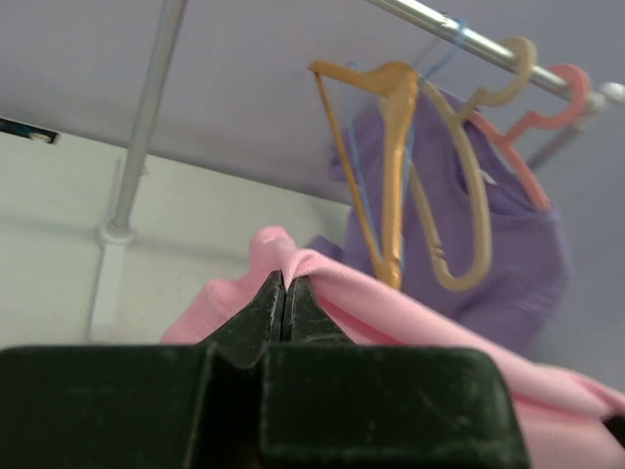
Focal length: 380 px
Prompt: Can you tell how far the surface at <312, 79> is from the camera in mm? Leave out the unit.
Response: 690

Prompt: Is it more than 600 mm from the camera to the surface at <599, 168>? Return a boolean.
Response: True

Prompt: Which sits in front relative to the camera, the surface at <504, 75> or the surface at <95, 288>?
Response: surface at <95, 288>

